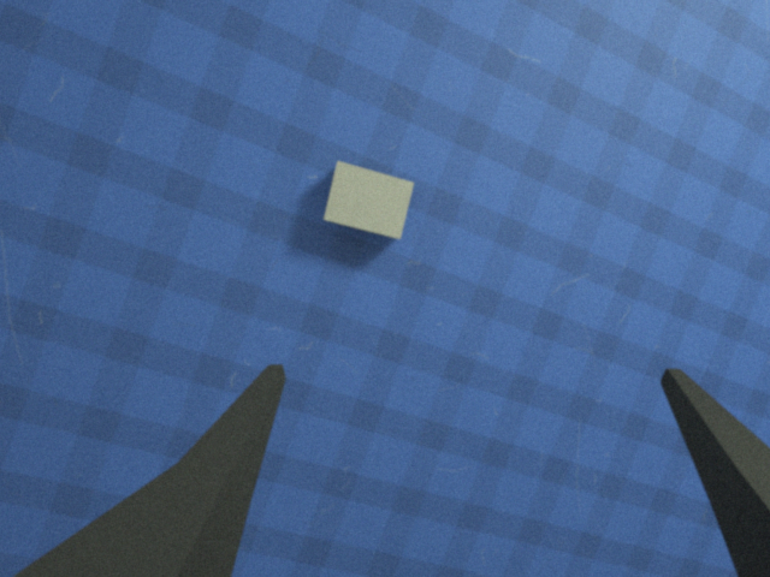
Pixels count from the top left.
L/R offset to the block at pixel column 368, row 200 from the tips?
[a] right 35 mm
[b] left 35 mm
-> b
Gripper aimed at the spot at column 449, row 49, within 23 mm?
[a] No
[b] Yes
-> a
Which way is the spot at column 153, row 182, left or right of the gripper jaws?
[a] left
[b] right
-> a
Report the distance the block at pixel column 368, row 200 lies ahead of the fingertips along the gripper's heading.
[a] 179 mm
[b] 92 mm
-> b
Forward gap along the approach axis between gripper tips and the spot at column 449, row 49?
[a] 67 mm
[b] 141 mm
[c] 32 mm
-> b
